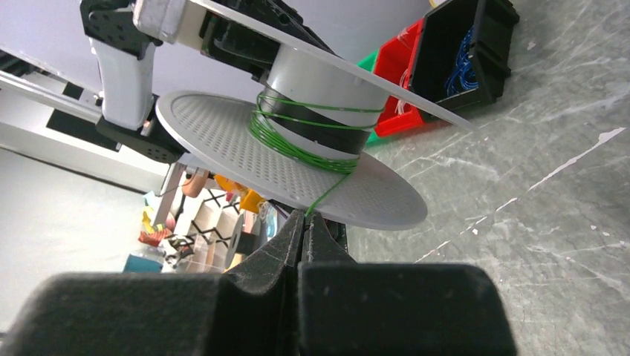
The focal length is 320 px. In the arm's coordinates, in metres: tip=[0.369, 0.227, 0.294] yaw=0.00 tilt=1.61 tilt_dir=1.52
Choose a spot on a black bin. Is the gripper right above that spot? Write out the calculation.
Black bin: at (489, 36)
Spot straight below the gripper: (604, 331)
Offset right in the image: about 0.077 m (measured in the arm's xy plane; from this camera angle, the point appears left of the landing spot)
Offset up in the image: about 0.340 m
Image right, in the arm's axes = (cos(yaw), sin(yaw)) = (cos(0.00), sin(0.00)) = (1.000, 0.000)
Image up, in the arm's axes = (-sin(yaw), cos(yaw)) = (0.000, 1.000)
Move = offset right * image right + offset up * image up = 0.077 * (1.000, 0.000) + 0.340 * (0.000, 1.000) = (0.077, 0.340) m
Goal = tip + move = (0.369, 0.227) + (0.077, 0.340) = (0.446, 0.567) m
Length of the move = sqrt(0.077^2 + 0.340^2) = 0.349 m
Lined up (within 0.02 m)? 0.349 >= 0.02, so no
